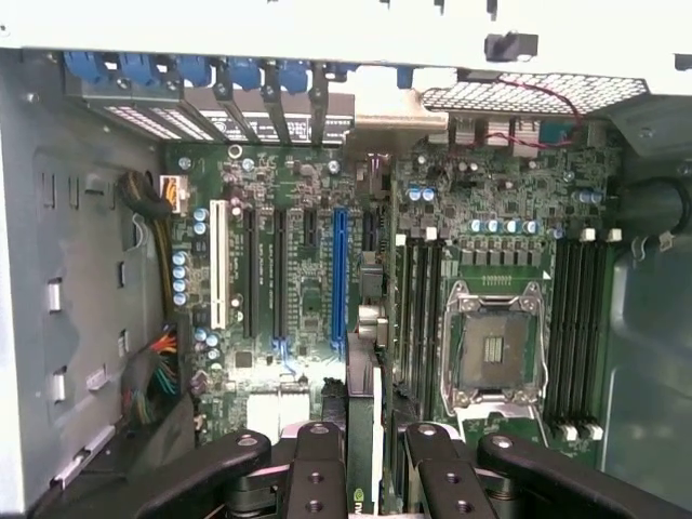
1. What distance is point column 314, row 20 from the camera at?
Its depth is about 13.9 centimeters.
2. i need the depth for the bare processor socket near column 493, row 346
It's about 31.6 centimeters away.
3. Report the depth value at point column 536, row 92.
Point column 536, row 92 sits about 21.9 centimeters away.
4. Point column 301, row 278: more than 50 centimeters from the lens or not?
No.
